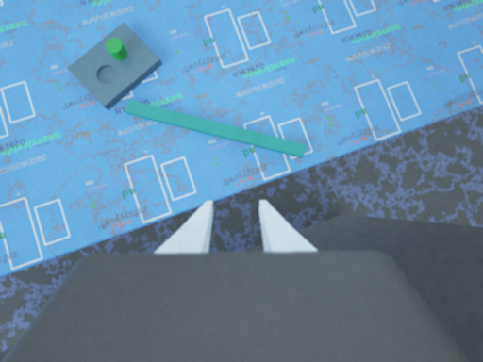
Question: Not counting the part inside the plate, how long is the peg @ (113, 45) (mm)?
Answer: 17

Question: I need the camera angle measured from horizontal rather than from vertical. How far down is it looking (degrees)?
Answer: 84

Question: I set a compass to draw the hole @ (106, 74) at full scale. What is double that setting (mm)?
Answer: 28

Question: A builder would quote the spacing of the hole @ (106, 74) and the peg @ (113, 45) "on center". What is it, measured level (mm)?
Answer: 35

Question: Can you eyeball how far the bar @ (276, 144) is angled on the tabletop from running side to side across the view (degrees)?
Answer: 14

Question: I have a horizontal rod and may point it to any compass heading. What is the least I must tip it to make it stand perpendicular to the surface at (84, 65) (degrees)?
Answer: 90

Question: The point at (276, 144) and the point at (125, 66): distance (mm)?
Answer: 242

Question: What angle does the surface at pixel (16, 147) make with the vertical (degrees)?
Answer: 90

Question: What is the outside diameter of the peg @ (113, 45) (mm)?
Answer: 22

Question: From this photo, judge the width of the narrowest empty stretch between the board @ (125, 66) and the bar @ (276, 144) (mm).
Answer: 13

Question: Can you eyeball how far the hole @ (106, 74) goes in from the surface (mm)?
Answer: 5

